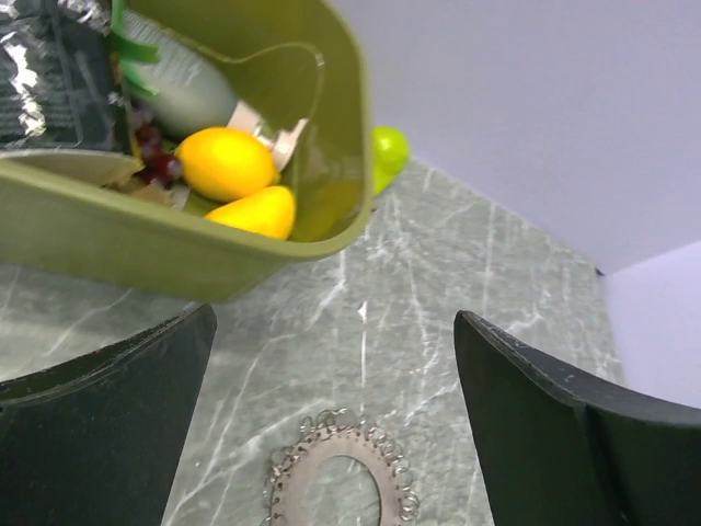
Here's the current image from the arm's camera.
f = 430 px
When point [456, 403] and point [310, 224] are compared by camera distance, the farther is point [456, 403].
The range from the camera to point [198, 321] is 13.5 cm.
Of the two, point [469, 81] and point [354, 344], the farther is point [469, 81].
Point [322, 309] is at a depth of 45.9 cm.
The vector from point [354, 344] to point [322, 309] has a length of 5.2 cm.
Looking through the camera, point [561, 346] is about 70.6 cm away.
